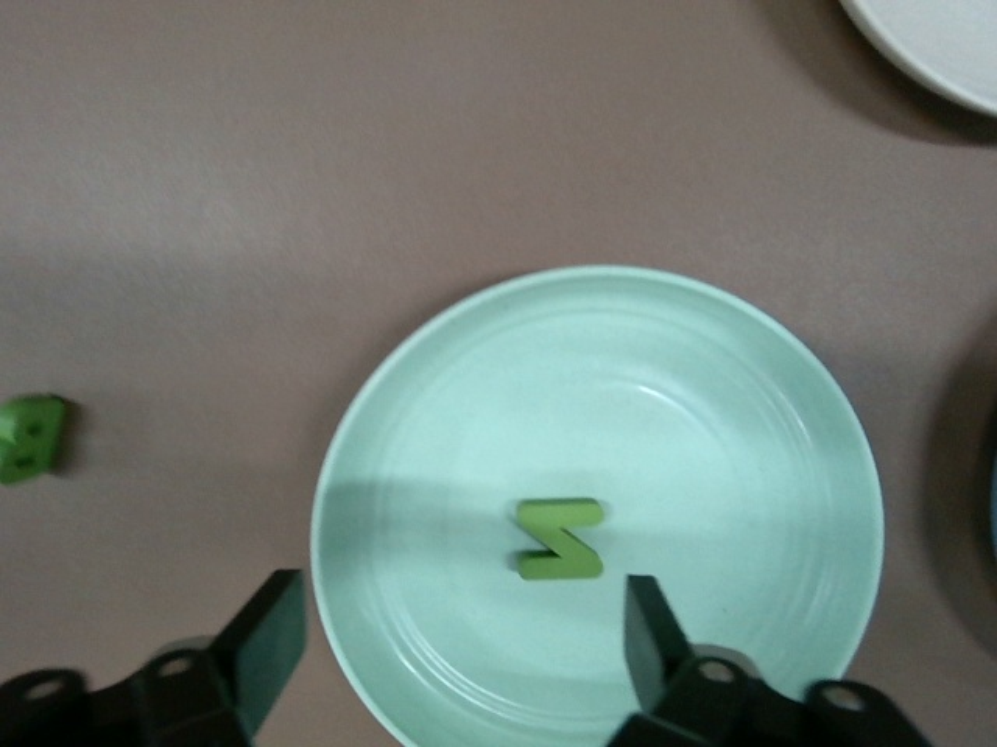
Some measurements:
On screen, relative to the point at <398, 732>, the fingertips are higher.
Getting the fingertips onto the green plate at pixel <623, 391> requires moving 5cm to the right, 5cm up and 6cm forward.
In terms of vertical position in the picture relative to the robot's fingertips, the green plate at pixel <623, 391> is further up.
